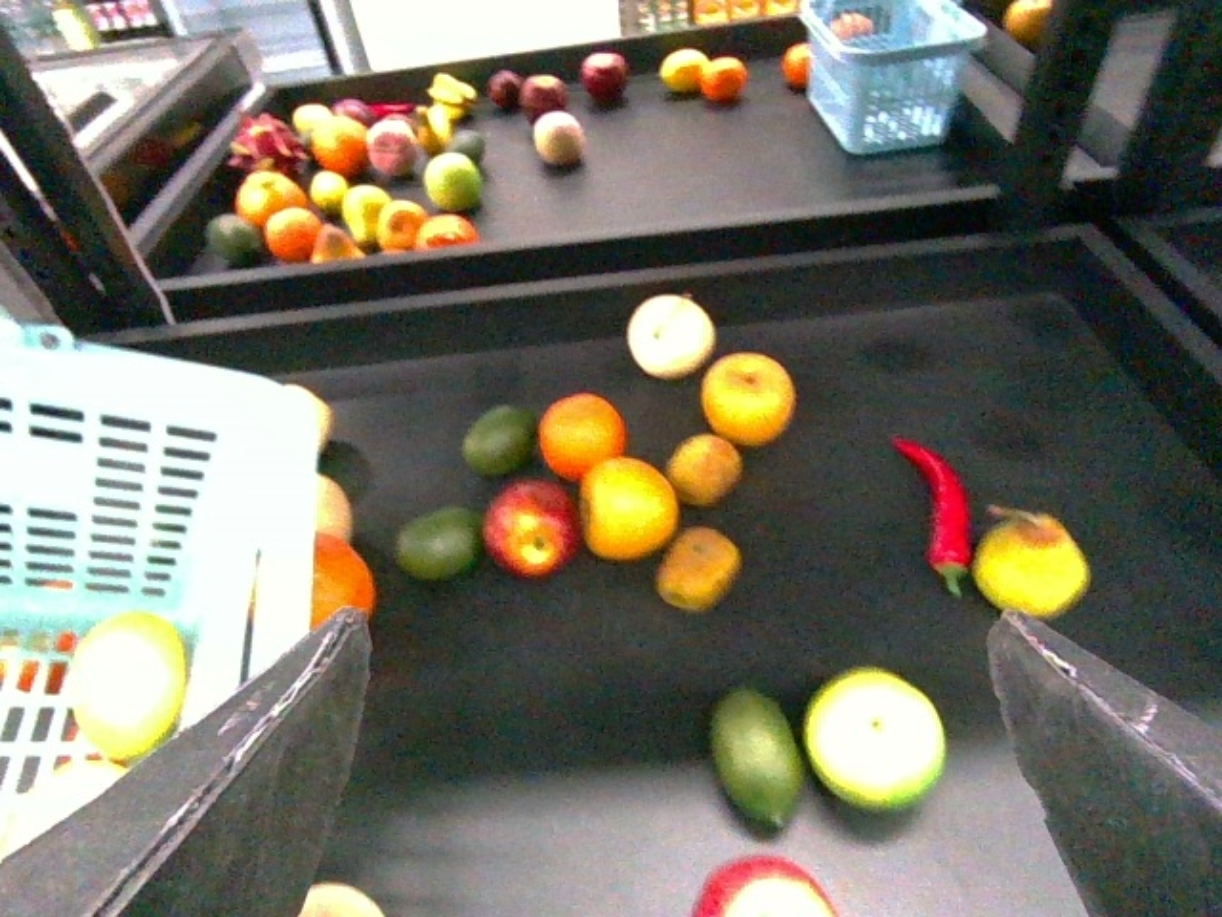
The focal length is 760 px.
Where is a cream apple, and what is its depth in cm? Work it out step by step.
Location: (669, 335)
Edges: (627, 337), (715, 337)
Size in the image = 715 - 627 = 88 px
Real size ≈ 9.2 cm
Distance from the camera = focal length × real size / size in the image = 760 × 9.2 / 88 = 79.5 cm
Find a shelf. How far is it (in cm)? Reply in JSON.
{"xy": [1146, 440], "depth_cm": 68.8}
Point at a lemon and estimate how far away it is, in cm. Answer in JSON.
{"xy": [125, 681], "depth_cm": 41.9}
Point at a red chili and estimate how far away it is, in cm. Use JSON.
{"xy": [948, 511], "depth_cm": 62.3}
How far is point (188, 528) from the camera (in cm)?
46.6
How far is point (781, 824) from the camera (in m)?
0.482
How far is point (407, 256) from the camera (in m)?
0.943
